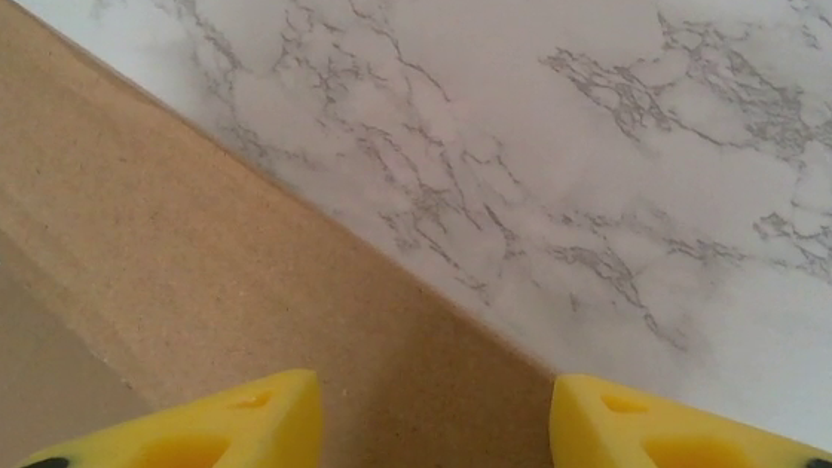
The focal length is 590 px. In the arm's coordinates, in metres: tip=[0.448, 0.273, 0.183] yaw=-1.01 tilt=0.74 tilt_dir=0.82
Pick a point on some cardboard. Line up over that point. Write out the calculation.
Cardboard: at (162, 271)
Where the gripper would land: (447, 398)
Error right in the image ≈ -0.058 m
Error up in the image ≈ 0.022 m
Image right, in the arm's axes = (cos(yaw), sin(yaw)) = (cos(-1.01), sin(-1.01)) = (0.532, -0.847)
Image up, in the arm's axes = (-sin(yaw), cos(yaw)) = (0.847, 0.532)
Move = error right × image right + error up × image up = -0.058 × (0.532, -0.847) + 0.022 × (0.847, 0.532) = (-0.012, 0.061) m
Target = tip + move = (0.448, 0.273) + (-0.012, 0.061) = (0.436, 0.334) m
Distance to move = √((-0.012)² + 0.061²) = 0.062 m
Lined up before the move (within 0.02 m)? 0.062 ≥ 0.02, so no
